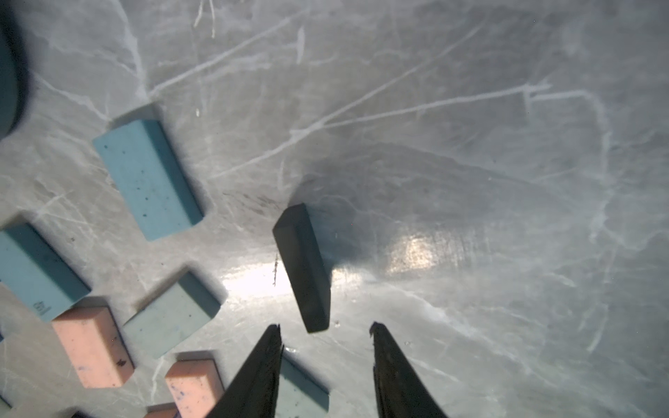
Give the depth of the spot at (490, 73) relative to the camera.
Answer:
3.5 in
Give the depth of the spot at (449, 335) relative to the camera.
Answer:
4.8 in
Give the depth of the spot at (134, 306) relative to the camera.
Answer:
5.1 in
Give the depth of the spot at (582, 362) relative to the camera.
Answer:
4.8 in
Give the depth of the spot at (107, 254) relative to the camera.
Answer:
4.8 in
Give the depth of the spot at (441, 27) relative to the camera.
Answer:
3.4 in
Tell me the distance between the spot at (449, 335) and the spot at (100, 273).
Answer:
7.4 in
